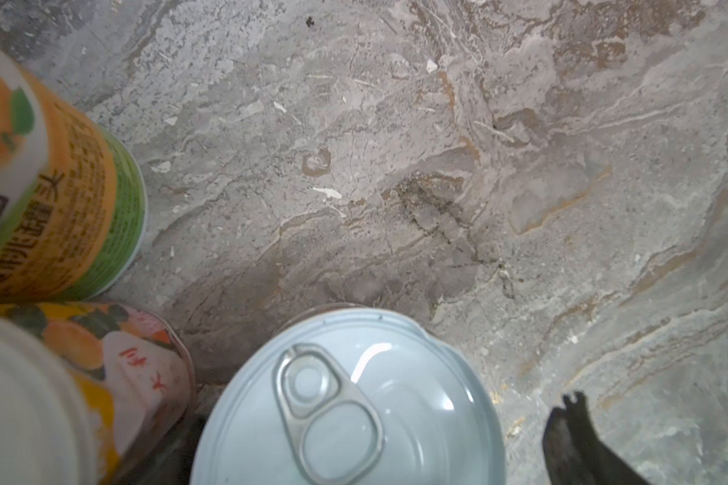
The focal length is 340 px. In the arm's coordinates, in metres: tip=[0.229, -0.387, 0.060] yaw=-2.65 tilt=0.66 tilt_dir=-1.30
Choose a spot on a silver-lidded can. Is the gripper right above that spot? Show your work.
Silver-lidded can: at (353, 433)
Going straight down, the gripper lands at: (372, 432)
Offset right in the picture ≈ -0.007 m
Offset up in the picture ≈ 0.005 m
Picture right, in the arm's axes = (cos(yaw), sin(yaw)) = (cos(-2.65), sin(-2.65)) = (-0.882, -0.472)
Picture up, in the arm's axes = (-sin(yaw), cos(yaw)) = (0.472, -0.882)
Move = offset right × picture right + offset up × picture up = -0.007 × (-0.882, -0.472) + 0.005 × (0.472, -0.882) = (0.009, -0.001) m
Goal = tip + move = (0.229, -0.387) + (0.009, -0.001) = (0.238, -0.388) m
Length of the move = √(0.009² + (-0.001)²) = 0.009 m
Lined up (within 0.02 m)? 0.009 < 0.02, so yes
